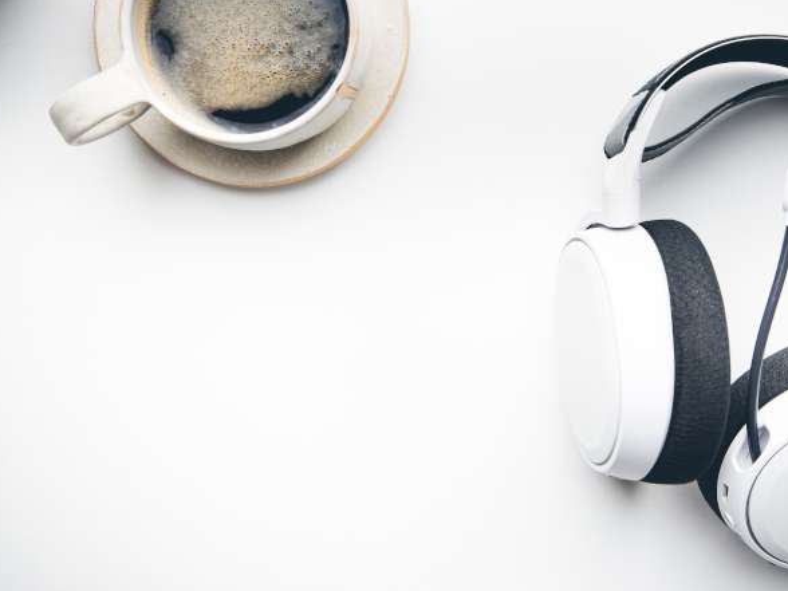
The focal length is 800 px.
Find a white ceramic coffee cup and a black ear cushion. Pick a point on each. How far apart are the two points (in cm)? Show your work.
White ceramic coffee cup: at (136, 69), depth ≈ 27.8 cm
Black ear cushion: at (692, 354), depth ≈ 29.3 cm
Difference across the image ≈ 22.1 cm
Depth difference = 29.3 - 27.8 = 1.5 cm
Total distance = √(difference across the image² + depth difference²) = √(22.1² + 1.5²) = 22.2 cm
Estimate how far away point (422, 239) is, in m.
0.351
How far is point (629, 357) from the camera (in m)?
0.284
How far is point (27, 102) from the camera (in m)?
0.349
